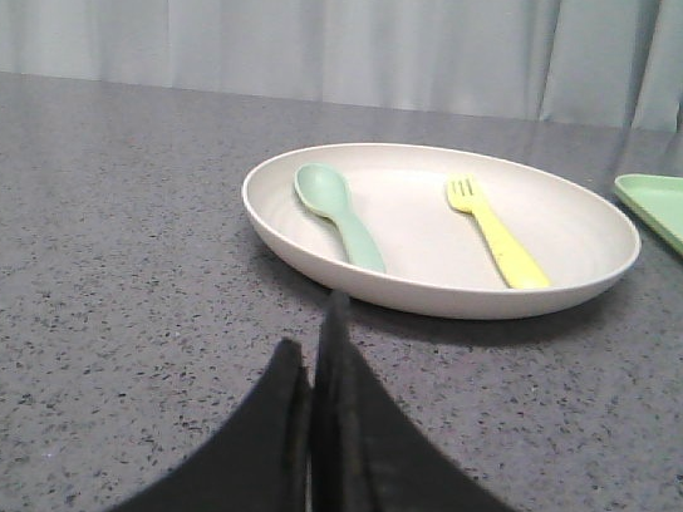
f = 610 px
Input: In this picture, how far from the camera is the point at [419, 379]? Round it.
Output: About 10 in
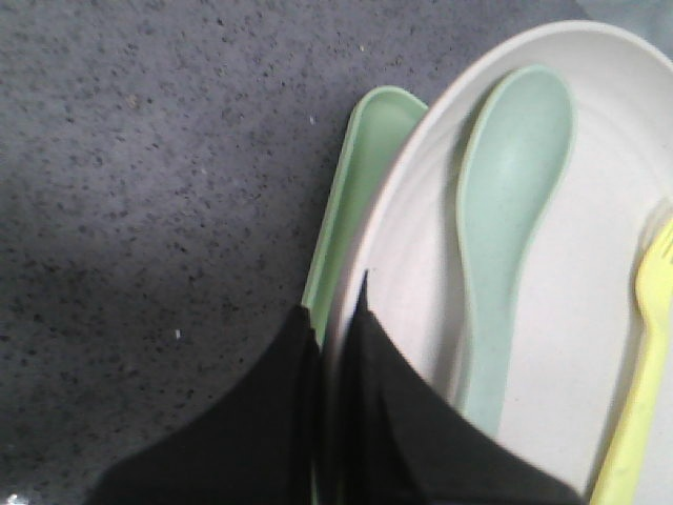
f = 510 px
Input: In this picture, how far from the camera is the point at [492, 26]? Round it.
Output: About 16 in
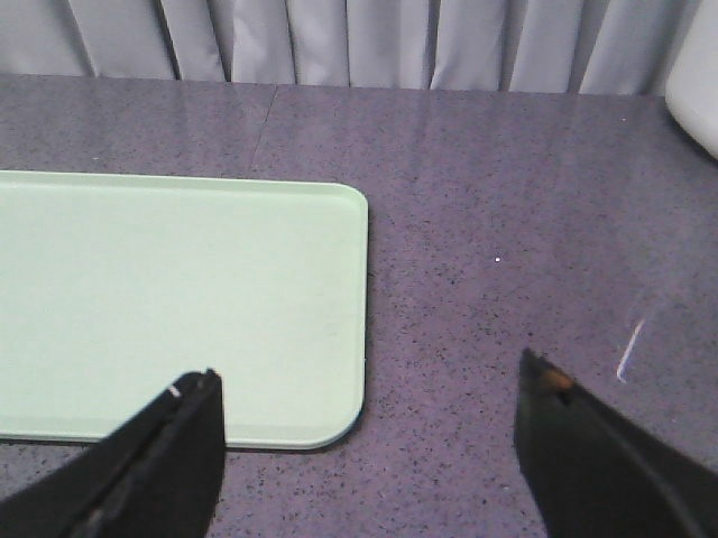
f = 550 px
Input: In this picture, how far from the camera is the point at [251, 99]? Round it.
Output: About 26 in
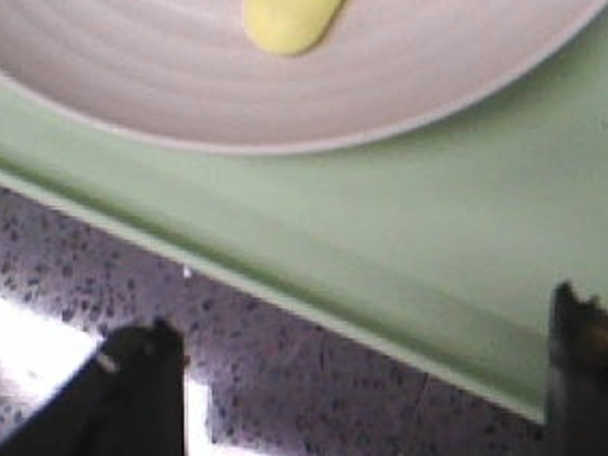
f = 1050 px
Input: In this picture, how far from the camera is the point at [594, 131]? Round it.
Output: About 11 in
